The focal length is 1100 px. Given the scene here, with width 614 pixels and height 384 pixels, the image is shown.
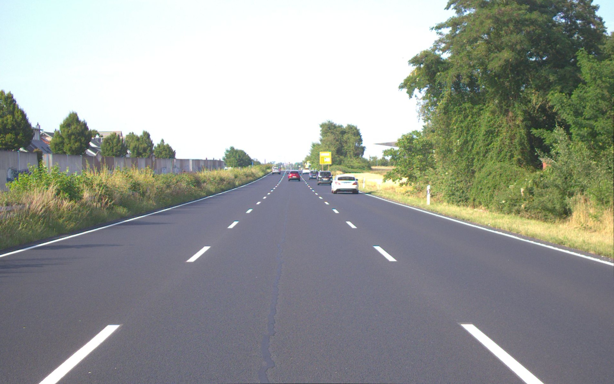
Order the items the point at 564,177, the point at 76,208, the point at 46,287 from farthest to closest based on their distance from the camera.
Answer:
the point at 564,177 → the point at 76,208 → the point at 46,287

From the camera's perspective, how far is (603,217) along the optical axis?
3756cm

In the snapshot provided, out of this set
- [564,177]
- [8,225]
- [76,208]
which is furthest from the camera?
[564,177]

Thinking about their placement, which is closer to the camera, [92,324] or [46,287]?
[92,324]

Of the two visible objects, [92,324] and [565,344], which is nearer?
[565,344]

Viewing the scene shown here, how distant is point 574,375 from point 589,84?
45637mm

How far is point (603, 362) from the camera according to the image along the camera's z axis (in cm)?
909

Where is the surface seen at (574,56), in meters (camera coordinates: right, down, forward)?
(13.88, -6.72, 56.54)

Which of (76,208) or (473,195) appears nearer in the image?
(76,208)

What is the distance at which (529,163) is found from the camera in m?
53.9

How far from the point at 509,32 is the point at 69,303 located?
42.9 m

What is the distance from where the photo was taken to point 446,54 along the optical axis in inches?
2086

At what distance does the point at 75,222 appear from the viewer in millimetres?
28351

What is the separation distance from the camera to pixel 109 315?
11.8 m

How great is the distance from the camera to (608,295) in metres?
14.1

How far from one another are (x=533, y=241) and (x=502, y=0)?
95.4 ft

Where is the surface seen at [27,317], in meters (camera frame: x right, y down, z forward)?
(-2.95, 1.36, 11.63)

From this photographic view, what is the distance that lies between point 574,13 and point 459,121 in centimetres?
824

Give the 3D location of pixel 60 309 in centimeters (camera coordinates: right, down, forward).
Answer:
(-272, 134, 1220)

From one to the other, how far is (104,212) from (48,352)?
84.4 feet

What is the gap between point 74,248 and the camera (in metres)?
22.0

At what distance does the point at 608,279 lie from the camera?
16.3 metres

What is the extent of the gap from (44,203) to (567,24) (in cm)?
3782
